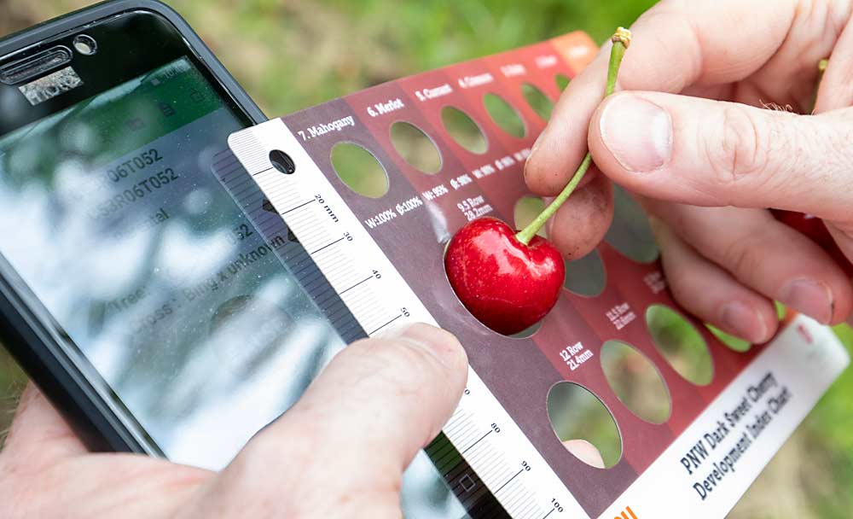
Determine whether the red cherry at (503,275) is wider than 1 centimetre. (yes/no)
Yes.
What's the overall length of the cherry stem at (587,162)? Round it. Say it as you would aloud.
Five centimetres.
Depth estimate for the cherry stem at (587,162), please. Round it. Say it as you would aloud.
Twenty-four centimetres.
